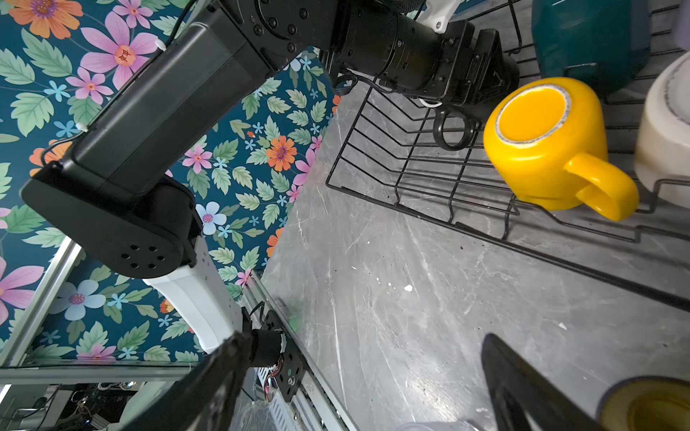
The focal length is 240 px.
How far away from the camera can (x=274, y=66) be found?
7.79 inches

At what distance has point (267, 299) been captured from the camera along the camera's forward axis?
24.97 inches

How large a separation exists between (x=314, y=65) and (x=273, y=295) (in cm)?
67.3

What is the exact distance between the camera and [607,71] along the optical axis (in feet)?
0.733

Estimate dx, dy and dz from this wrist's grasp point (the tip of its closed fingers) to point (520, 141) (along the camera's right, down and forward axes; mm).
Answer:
(128, -100, 98)

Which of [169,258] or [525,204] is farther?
[525,204]

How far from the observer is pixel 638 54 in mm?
218

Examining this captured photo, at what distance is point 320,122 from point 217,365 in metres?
0.826

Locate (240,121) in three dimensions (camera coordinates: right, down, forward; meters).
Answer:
(-0.345, -0.232, 0.688)

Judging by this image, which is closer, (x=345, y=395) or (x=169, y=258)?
(x=169, y=258)

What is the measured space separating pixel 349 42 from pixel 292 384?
19.67 inches

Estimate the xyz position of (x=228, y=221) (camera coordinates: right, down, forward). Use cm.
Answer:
(-39.2, 3.7, 71.0)

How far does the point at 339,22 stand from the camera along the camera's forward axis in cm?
20.4

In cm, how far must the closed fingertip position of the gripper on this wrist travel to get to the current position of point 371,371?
31.0

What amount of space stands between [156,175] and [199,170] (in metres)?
0.507

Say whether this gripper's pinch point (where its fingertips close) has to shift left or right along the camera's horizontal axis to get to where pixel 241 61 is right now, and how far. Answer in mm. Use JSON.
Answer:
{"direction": "left", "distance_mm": 92}

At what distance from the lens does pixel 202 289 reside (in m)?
0.305

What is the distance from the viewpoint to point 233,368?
8.6 cm

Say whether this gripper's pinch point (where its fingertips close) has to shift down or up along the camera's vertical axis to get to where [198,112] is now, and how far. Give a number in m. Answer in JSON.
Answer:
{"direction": "up", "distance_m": 0.124}

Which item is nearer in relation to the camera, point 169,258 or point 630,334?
point 630,334

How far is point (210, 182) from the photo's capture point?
0.668 meters

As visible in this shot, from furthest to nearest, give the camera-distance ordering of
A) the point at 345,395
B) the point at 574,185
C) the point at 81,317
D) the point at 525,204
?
the point at 81,317 > the point at 345,395 > the point at 525,204 > the point at 574,185

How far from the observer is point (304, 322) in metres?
0.494

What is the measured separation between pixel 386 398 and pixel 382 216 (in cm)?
25.8

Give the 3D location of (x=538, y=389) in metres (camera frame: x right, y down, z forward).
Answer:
(0.049, 0.047, 0.067)

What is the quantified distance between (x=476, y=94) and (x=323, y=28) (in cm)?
16.9

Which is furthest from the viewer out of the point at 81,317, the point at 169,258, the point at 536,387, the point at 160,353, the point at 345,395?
the point at 160,353
